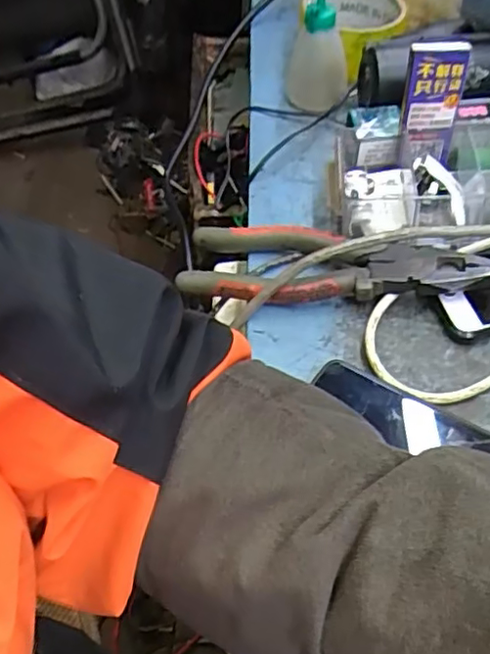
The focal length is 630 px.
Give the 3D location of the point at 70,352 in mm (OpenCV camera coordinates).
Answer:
(-53, 9, 196)

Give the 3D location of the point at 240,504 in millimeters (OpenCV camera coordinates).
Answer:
(-2, 67, 228)

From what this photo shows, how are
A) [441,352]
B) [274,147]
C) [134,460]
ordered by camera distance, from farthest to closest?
[274,147]
[441,352]
[134,460]

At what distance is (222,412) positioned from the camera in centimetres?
25.1

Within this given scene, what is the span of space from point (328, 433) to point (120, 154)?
63.16 inches

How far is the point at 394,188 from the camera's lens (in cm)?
46.7

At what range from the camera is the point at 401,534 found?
203 mm

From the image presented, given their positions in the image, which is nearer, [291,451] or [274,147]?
[291,451]

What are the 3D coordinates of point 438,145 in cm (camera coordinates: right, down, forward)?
(13.7, -12.4, 46.2)

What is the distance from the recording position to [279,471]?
228mm

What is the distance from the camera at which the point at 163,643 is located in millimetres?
987

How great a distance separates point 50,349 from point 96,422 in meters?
0.033

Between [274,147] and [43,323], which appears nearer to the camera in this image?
[43,323]

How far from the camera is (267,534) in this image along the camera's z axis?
224 mm

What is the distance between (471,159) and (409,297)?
5.43 inches

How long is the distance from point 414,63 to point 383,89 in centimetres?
8.2

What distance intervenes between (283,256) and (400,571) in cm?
26.7

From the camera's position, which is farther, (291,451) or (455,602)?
(291,451)

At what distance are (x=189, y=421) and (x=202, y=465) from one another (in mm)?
22

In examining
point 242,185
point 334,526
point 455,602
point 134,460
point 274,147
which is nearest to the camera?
point 455,602

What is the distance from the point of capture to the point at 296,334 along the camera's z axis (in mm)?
395

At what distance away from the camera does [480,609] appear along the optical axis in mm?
170

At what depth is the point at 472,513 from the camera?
194 millimetres
